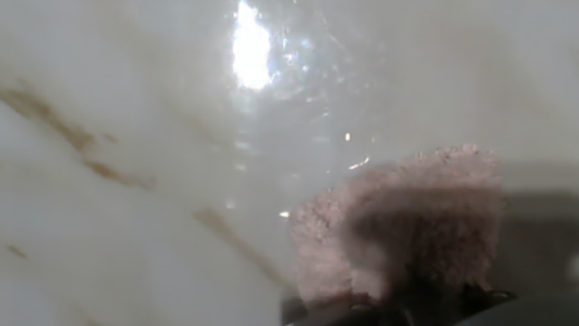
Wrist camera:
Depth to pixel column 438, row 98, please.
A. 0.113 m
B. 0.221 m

B. 0.221 m

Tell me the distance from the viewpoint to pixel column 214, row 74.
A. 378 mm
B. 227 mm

B. 227 mm

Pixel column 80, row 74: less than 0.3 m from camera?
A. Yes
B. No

A. Yes

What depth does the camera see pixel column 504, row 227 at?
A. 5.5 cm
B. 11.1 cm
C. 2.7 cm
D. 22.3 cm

D. 22.3 cm

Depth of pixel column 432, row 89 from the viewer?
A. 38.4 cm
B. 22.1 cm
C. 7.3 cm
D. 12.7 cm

B. 22.1 cm

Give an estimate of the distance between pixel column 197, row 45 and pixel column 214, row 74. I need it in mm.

13 mm

